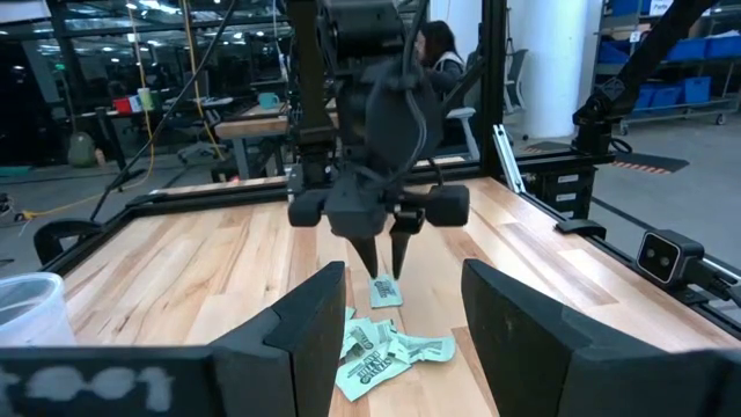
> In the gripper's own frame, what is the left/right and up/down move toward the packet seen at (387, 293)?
The gripper should go 0.005m right and 0.176m down.
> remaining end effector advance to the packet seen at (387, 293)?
Around 0.272m to go.
